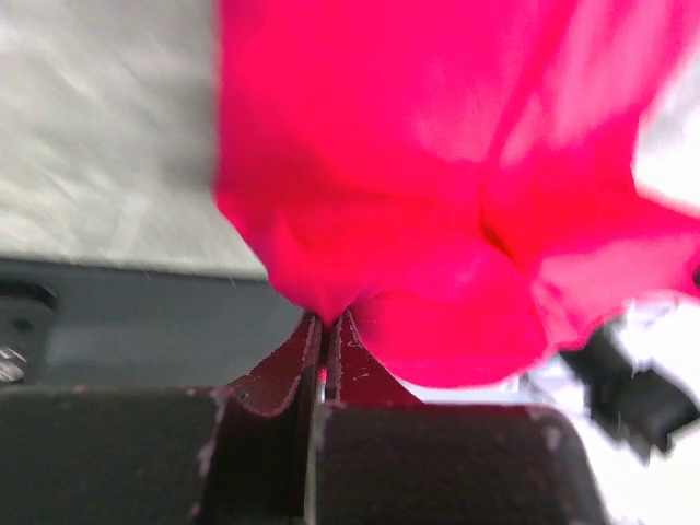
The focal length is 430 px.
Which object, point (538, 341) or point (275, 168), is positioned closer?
point (275, 168)

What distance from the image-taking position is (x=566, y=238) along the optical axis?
0.695ft

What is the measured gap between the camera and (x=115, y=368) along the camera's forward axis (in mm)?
228

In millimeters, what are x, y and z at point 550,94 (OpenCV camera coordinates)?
(92, -78, 193)

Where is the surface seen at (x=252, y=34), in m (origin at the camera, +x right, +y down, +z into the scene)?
(-0.032, -0.076, 0.139)

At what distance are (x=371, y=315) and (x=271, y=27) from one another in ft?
0.34

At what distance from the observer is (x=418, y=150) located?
186 millimetres

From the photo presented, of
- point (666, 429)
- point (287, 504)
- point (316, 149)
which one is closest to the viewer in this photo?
point (287, 504)

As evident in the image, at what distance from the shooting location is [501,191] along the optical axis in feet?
0.68

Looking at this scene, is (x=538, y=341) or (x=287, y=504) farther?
(x=538, y=341)

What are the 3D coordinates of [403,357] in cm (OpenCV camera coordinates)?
(2.2, 3.7, 17.1)

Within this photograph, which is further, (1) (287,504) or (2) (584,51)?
(2) (584,51)

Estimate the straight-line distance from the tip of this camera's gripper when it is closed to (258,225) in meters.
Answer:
0.05

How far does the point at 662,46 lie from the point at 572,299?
12.9 cm

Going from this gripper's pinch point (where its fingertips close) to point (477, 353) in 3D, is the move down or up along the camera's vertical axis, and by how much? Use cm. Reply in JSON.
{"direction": "down", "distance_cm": 2.0}

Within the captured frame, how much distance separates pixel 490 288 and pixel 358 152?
8.7 centimetres

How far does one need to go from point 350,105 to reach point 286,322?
0.14m

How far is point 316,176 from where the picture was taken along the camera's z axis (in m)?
0.18

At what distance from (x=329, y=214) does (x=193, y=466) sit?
0.508ft

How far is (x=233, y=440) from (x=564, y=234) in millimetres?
212

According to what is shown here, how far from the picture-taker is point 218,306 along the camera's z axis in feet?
0.75

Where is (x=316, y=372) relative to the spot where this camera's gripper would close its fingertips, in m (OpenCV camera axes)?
(-0.001, 0.005, -0.059)

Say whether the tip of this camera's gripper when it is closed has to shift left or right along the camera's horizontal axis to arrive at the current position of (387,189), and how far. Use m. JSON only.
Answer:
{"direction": "right", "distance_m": 0.023}

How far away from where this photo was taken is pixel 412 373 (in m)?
0.18

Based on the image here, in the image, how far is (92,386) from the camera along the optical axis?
23.1cm

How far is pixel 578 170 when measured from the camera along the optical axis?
0.21 metres

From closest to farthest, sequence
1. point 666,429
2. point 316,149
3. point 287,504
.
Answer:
1. point 287,504
2. point 316,149
3. point 666,429
